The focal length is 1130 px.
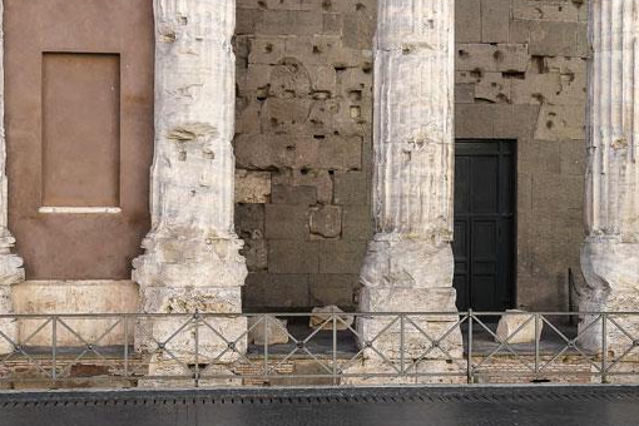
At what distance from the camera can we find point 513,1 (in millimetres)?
17081

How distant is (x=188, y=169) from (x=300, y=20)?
501cm

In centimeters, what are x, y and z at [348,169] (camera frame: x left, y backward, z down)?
(-44, -1673, -64)

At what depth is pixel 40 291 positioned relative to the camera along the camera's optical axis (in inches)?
508

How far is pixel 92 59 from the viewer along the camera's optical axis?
13.2 metres

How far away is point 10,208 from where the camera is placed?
13.0 meters

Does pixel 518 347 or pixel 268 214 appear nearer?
pixel 518 347

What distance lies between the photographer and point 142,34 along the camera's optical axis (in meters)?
13.1

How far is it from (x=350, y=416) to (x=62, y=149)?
5.39 m

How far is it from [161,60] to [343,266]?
5315mm

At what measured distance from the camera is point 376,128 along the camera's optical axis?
12.9 m

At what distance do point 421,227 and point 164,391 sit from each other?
3592 millimetres

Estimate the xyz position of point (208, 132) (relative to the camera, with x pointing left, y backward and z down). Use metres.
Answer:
(1.21, -12.38, -0.89)

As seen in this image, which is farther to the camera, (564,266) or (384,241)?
(564,266)

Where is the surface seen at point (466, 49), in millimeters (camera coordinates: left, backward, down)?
(-2216, -16979, -2461)

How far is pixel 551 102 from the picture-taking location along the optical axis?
17191 mm

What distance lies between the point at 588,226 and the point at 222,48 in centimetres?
477

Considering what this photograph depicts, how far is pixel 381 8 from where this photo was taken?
1285 centimetres

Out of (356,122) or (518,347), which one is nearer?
(518,347)

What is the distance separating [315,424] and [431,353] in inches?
120

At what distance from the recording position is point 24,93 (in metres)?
13.0
